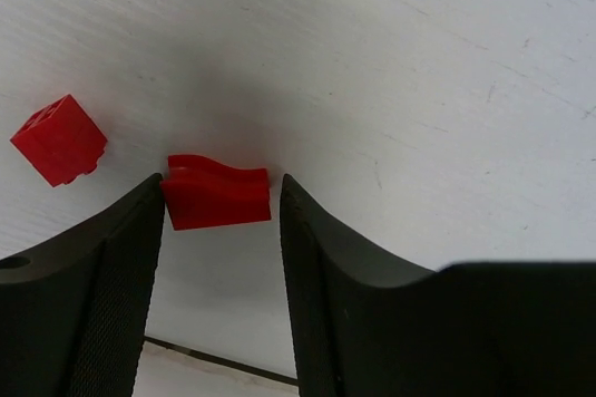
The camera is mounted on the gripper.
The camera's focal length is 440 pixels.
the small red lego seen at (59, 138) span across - 24 mm.
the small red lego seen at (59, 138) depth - 126 mm.
